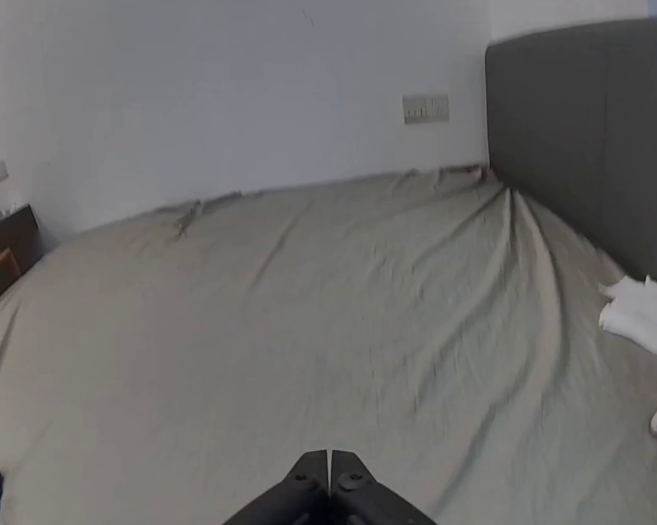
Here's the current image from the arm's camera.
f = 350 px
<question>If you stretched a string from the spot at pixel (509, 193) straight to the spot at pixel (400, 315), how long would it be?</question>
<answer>726 mm.</answer>
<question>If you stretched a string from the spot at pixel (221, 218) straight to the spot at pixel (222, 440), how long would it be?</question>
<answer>922 mm.</answer>
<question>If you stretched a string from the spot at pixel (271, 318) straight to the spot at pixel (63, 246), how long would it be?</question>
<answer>1417 mm.</answer>
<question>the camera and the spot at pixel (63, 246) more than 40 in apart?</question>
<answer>Yes.</answer>
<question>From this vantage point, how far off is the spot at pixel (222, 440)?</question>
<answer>391 mm.</answer>
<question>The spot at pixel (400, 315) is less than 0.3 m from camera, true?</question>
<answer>No.</answer>
